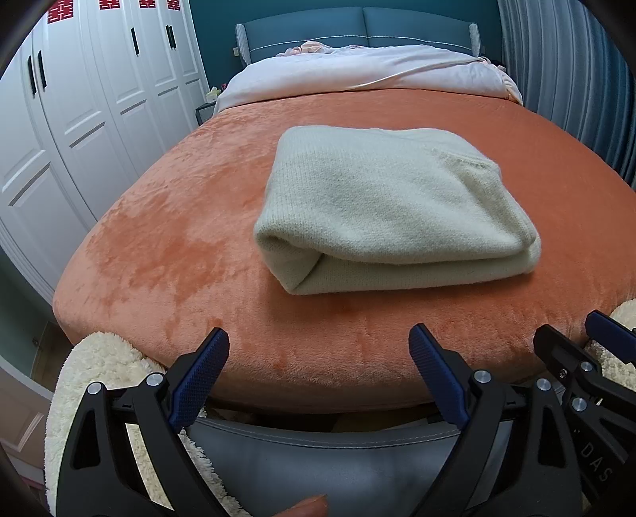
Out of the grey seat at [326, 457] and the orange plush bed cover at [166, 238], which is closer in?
the grey seat

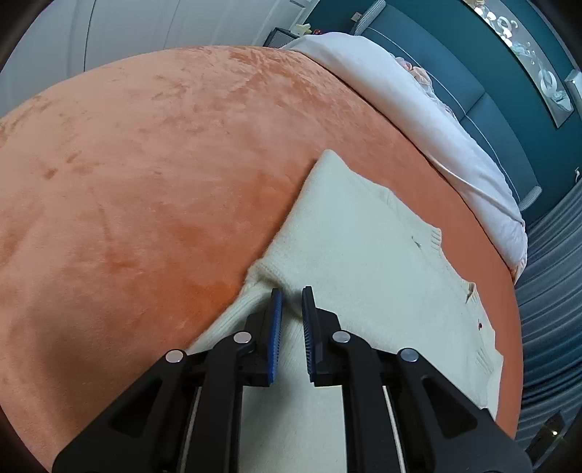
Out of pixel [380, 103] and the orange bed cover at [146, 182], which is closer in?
the orange bed cover at [146, 182]

